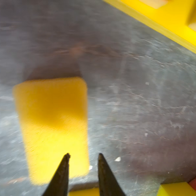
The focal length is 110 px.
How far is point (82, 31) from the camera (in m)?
0.123
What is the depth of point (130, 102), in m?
0.160
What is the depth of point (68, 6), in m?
0.115
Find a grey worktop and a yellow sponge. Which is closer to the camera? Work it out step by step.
Grey worktop: at (165, 110), depth ≈ 17.7 cm
Yellow sponge: at (53, 119), depth ≈ 11.0 cm
Compare the depths: 11.0 < 17.7
Closer: yellow sponge
